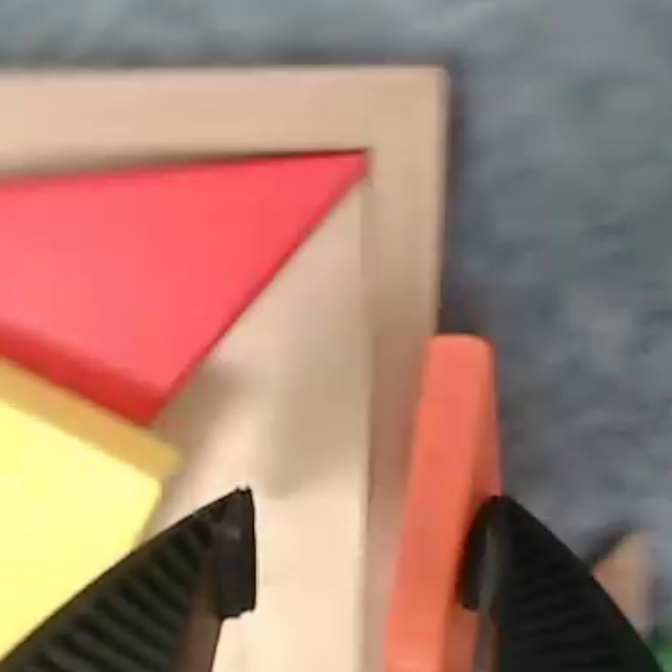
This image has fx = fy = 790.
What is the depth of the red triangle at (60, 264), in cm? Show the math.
Real span ≈ 3.2 cm
Opposite edges: (53, 177), (70, 386)
Span in the image = √((70 − 53)² + (386 − 177)²) = 210 px
Distance from the camera = focal length × real span ÷ span in the image = 790 × 3.2 ÷ 210 = 12.0 cm
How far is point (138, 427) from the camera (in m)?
0.13
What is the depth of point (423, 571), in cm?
10.9
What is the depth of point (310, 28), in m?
0.11
